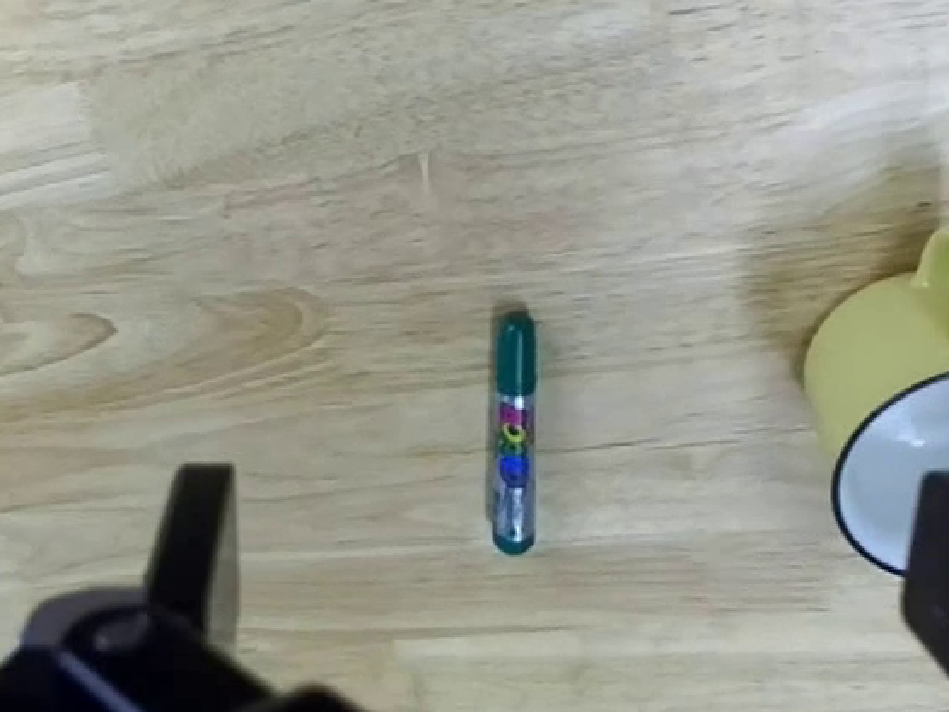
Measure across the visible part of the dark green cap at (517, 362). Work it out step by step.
Actual size: about 3.6 cm
Opposite edges: (517, 311), (517, 395)
Size in pixels = 395 - 311 = 84 px
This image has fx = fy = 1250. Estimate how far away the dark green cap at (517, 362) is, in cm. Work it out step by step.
Distance = focal length * actual size / size in pixels = 1250 * 3.6 / 84 = 53.6 cm
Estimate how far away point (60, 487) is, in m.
0.603
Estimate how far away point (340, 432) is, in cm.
56.8
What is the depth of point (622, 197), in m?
0.494
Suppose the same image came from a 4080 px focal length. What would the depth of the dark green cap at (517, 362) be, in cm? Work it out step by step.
Distance = focal length * actual size / size in pixels = 4080 * 3.6 / 84 = 174.9 cm
